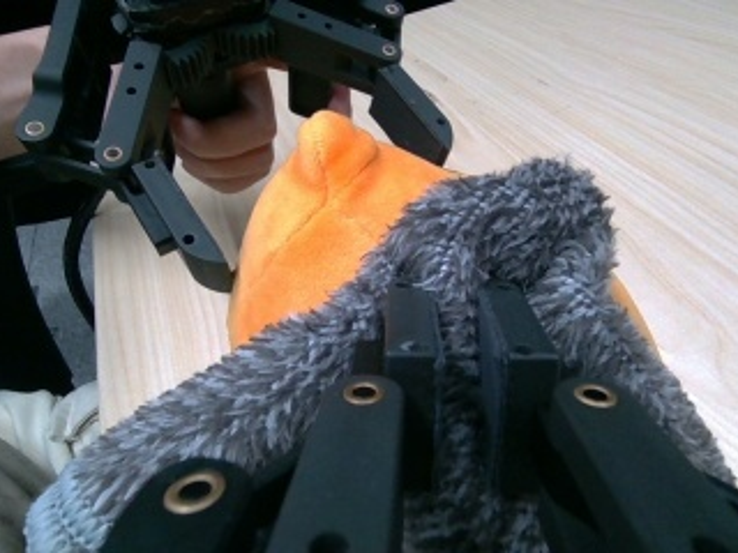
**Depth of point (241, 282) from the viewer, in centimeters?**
15.0 cm

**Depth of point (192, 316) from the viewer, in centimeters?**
26.4 cm

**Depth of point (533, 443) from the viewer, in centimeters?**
7.2 cm

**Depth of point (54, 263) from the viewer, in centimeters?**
149.7 cm

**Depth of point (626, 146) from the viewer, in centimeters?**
31.1 cm

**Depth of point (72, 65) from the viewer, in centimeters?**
16.1 cm

